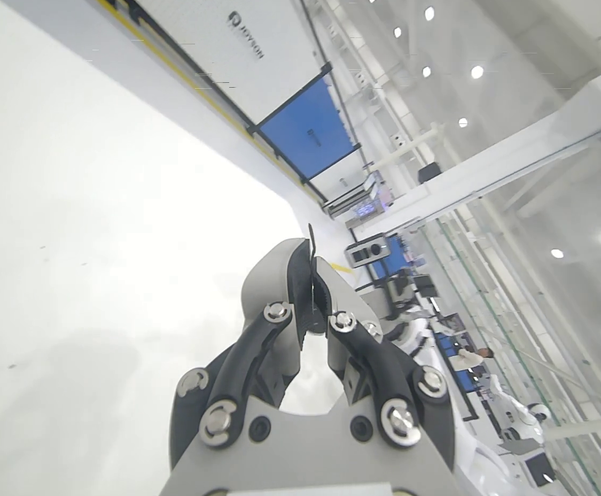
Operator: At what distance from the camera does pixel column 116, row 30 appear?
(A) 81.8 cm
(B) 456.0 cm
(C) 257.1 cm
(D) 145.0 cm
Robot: D
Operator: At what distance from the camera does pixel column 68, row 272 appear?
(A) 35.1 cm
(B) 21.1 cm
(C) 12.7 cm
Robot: B
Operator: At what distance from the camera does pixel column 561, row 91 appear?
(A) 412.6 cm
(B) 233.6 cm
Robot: B
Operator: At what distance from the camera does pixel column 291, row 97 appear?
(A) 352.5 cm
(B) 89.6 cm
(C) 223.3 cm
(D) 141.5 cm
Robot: C
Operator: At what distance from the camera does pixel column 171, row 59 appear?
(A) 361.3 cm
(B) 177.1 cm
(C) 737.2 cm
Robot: B
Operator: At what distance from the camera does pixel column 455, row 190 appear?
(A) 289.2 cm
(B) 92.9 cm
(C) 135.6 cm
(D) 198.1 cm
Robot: A
